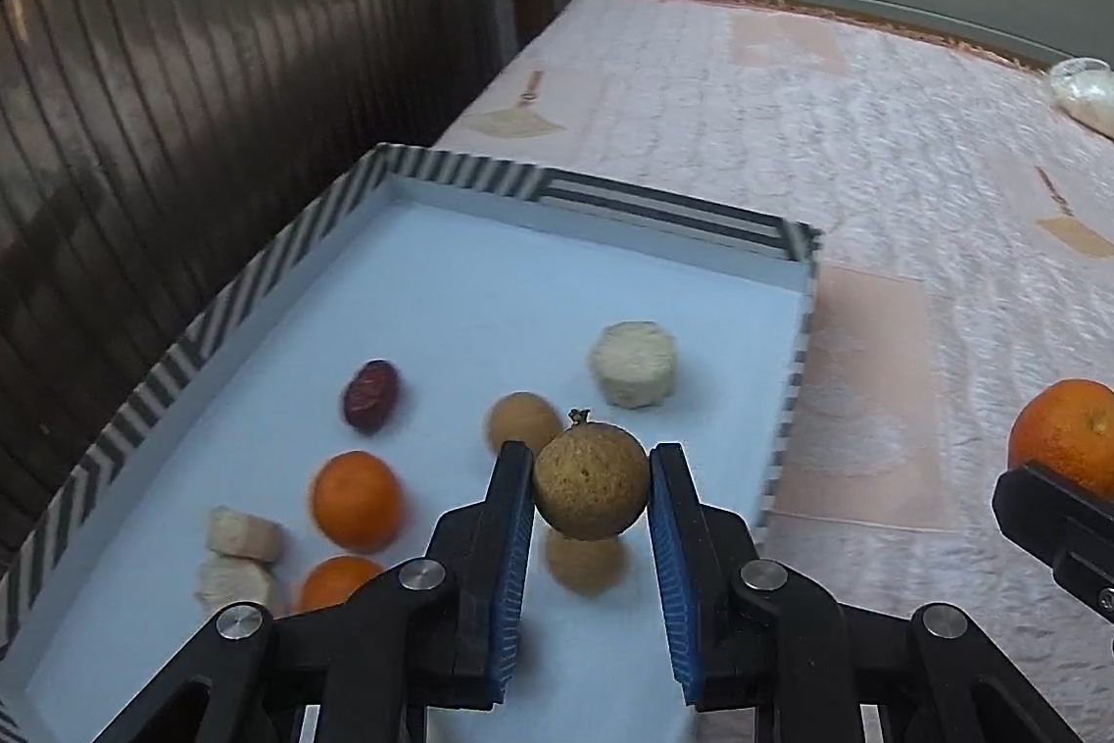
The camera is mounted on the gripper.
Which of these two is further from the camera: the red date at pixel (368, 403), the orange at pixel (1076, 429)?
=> red date
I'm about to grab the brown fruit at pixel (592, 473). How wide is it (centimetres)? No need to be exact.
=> 2
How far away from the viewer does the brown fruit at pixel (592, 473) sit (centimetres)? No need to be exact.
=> 11
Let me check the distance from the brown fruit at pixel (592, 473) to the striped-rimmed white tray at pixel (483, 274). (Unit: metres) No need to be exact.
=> 0.18
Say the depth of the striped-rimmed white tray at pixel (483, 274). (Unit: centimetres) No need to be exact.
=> 27
